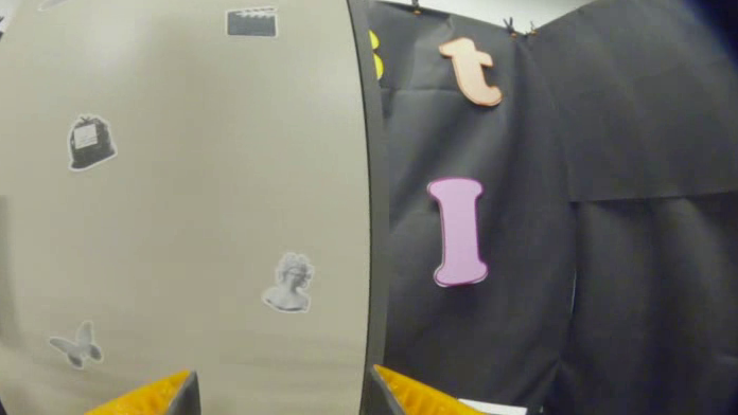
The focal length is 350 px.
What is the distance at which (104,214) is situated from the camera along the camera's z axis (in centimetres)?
16.3

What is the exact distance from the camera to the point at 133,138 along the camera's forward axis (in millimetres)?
173

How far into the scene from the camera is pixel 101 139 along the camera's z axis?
0.541 ft

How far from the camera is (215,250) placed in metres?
0.189

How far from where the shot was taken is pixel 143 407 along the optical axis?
88mm

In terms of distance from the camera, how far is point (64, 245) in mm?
151

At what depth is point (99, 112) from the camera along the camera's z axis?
0.165 metres

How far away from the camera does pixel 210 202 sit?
0.189 meters

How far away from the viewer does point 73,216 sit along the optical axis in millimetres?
155
